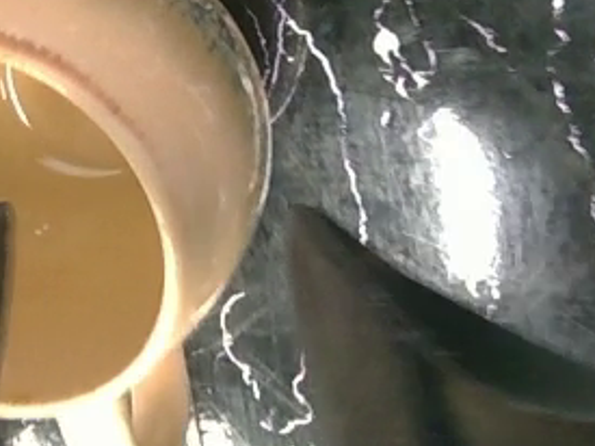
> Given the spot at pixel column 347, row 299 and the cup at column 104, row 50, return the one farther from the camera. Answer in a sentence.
Between the spot at pixel column 347, row 299 and the cup at column 104, row 50, the object deeper in the scene is the cup at column 104, row 50.
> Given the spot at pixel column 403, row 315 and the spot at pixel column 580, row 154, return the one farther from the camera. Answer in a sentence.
Between the spot at pixel column 403, row 315 and the spot at pixel column 580, row 154, the object deeper in the scene is the spot at pixel column 580, row 154.
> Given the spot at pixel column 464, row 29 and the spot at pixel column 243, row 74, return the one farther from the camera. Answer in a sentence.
Between the spot at pixel column 464, row 29 and the spot at pixel column 243, row 74, the object deeper in the scene is the spot at pixel column 464, row 29.
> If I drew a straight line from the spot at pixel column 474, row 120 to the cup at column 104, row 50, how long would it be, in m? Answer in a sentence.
The spot at pixel column 474, row 120 and the cup at column 104, row 50 sit about 0.116 m from each other.
